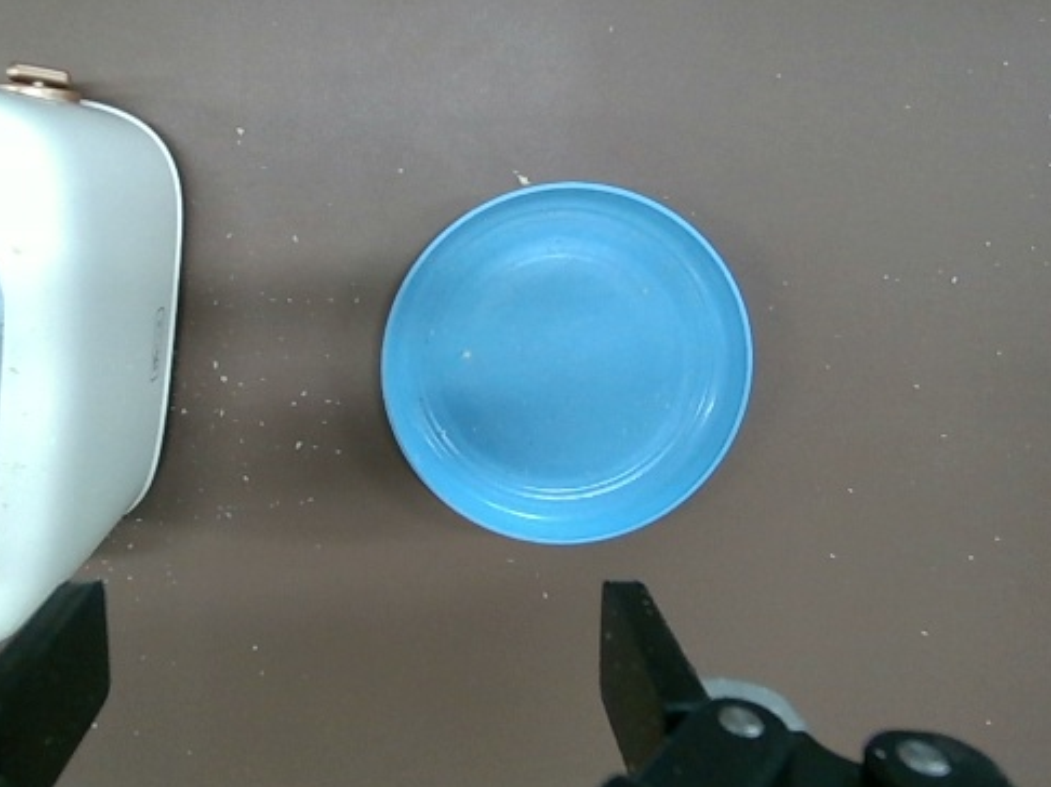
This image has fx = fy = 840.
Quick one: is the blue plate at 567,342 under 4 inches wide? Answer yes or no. No
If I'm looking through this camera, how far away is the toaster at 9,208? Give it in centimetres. 29.7 centimetres from the camera.
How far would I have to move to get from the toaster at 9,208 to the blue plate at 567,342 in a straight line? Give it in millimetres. Around 291 millimetres.
